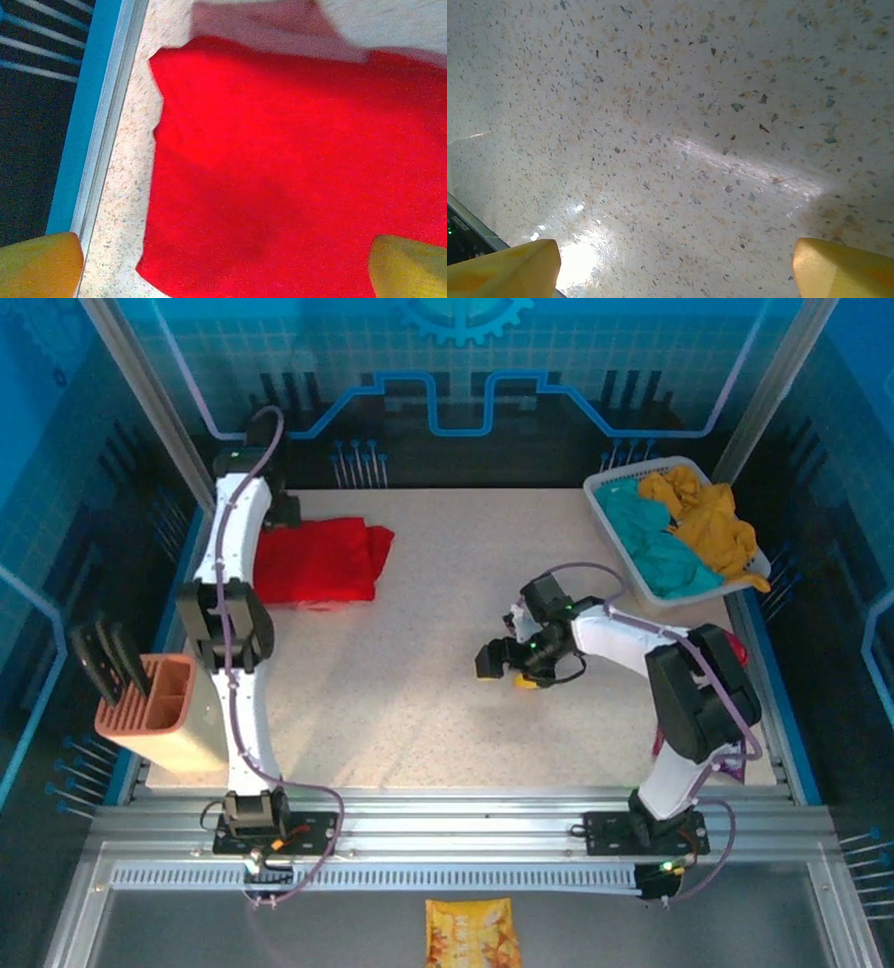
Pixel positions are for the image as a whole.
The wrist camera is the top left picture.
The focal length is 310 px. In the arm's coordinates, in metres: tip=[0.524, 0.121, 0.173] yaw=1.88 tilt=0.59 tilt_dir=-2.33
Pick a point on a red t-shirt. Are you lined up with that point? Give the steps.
Red t-shirt: at (299, 178)
Going straight down, the gripper lands at: (271, 203)
Error right in the image ≈ 0.017 m
Error up in the image ≈ 0.016 m
Image right, in the arm's axes = (cos(yaw), sin(yaw)) = (cos(1.88), sin(1.88)) = (-0.304, 0.953)
Image up, in the arm's axes = (-sin(yaw), cos(yaw)) = (-0.953, -0.304)
Move = error right × image right + error up × image up = 0.017 × (-0.304, 0.953) + 0.016 × (-0.953, -0.304) = (-0.020, 0.011) m
Goal = tip + move = (0.524, 0.121) + (-0.020, 0.011) = (0.504, 0.132) m
Distance to move = √((-0.020)² + 0.011²) = 0.023 m
Lined up (within 0.02 m)? 0.023 ≥ 0.02, so no
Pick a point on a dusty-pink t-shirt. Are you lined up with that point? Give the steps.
Dusty-pink t-shirt: at (267, 20)
Going straight down, the gripper lands at: (271, 203)
Error right in the image ≈ -0.010 m
Error up in the image ≈ 0.127 m
Image right, in the arm's axes = (cos(yaw), sin(yaw)) = (cos(1.88), sin(1.88)) = (-0.304, 0.953)
Image up, in the arm's axes = (-sin(yaw), cos(yaw)) = (-0.953, -0.304)
Move = error right × image right + error up × image up = -0.010 × (-0.304, 0.953) + 0.127 × (-0.953, -0.304) = (-0.118, -0.048) m
Goal = tip + move = (0.524, 0.121) + (-0.118, -0.048) = (0.406, 0.073) m
Distance to move = √((-0.118)² + (-0.048)²) = 0.127 m
Lined up (within 0.02 m)? 0.127 ≥ 0.02, so no
